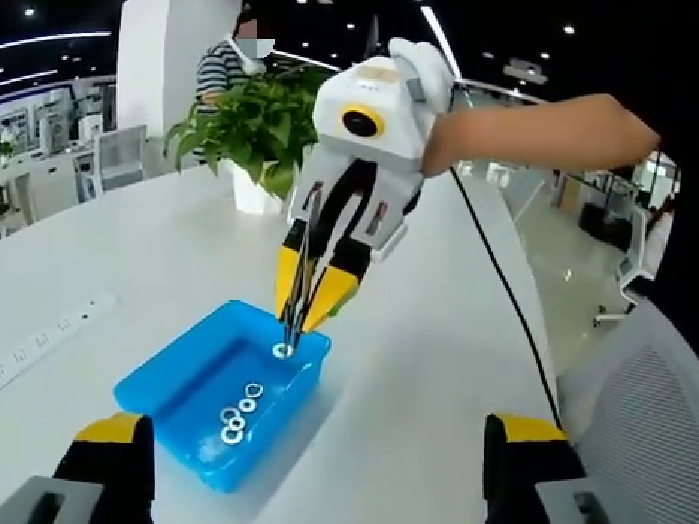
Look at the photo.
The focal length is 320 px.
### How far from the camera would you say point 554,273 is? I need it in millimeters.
2546

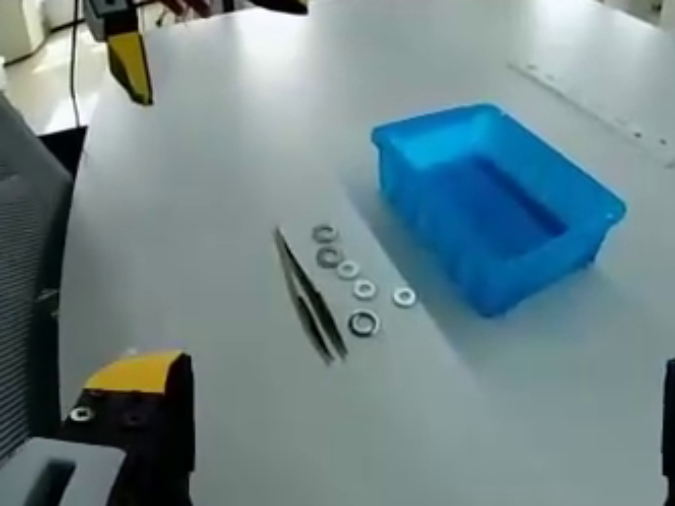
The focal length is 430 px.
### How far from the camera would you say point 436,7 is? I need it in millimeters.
746

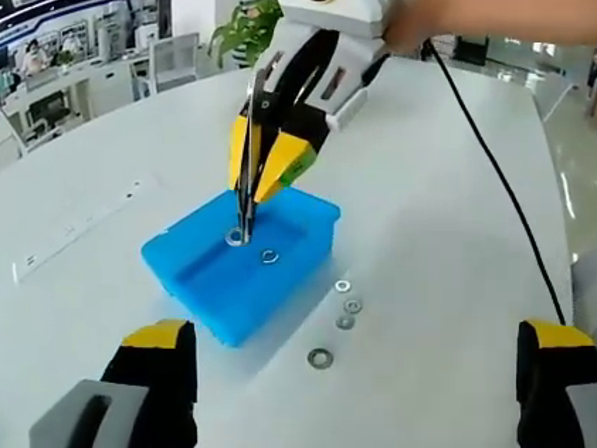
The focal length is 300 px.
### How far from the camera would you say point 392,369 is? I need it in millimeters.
211

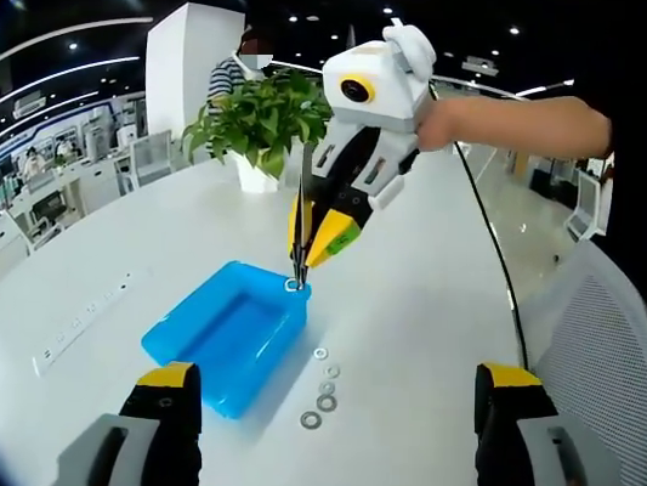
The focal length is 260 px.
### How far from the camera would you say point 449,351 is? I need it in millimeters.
255

